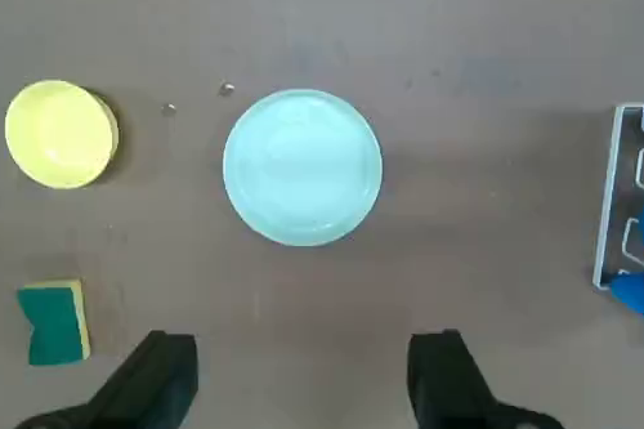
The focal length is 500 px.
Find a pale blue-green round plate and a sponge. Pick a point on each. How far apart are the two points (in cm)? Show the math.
Pale blue-green round plate: pixel (303, 156), depth ≈ 59.0 cm
Sponge: pixel (52, 304), depth ≈ 60.3 cm
Difference in the image plane ≈ 35.6 cm
Depth difference = 60.3 - 59.0 = 1.3 cm
Total distance = √(difference in the image plane² + depth difference²) = √(35.6² + 1.3²) = 35.6 cm
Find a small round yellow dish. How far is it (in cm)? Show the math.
Position in the image: (59, 128)
Opposite edges: (31, 178), (85, 91)
Span in the image = √((85 - 31)² + (178 - 91)²) = 102 px
Actual span ≈ 11.6 cm
Depth = focal length · actual span / span in the image = 500 · 11.6 / 102 = 56.9 cm
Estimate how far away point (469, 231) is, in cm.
60.9
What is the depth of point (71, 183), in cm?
56.0
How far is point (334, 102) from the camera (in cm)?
56.7
